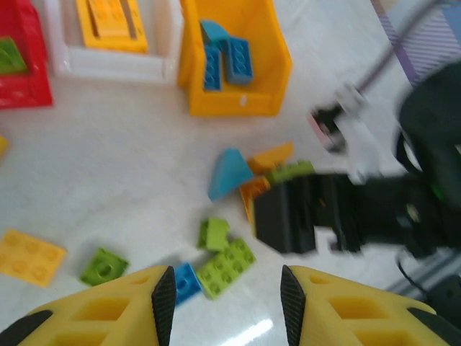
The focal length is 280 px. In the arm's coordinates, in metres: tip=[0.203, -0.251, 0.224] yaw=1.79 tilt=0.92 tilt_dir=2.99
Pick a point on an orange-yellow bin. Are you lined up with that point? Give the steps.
Orange-yellow bin: pixel (235, 104)
Where the gripper would land if lowered vertically: (134, 284)
Offset right in the image ≈ 0.087 m
Offset up in the image ≈ 0.198 m
Image right, in the arm's axes = (cos(yaw), sin(yaw)) = (cos(1.79), sin(1.79)) = (-0.217, 0.976)
Image up, in the arm's axes = (-sin(yaw), cos(yaw)) = (-0.976, -0.217)
Move = offset right * image right + offset up * image up = 0.087 * (-0.217, 0.976) + 0.198 * (-0.976, -0.217) = (-0.212, 0.042) m
New position = tip + move = (0.203, -0.251) + (-0.212, 0.042) = (-0.009, -0.209) m
Length of the move = sqrt((-0.212)^2 + 0.042^2) = 0.216 m
Lined up (within 0.02 m)? 0.216 >= 0.02, so no
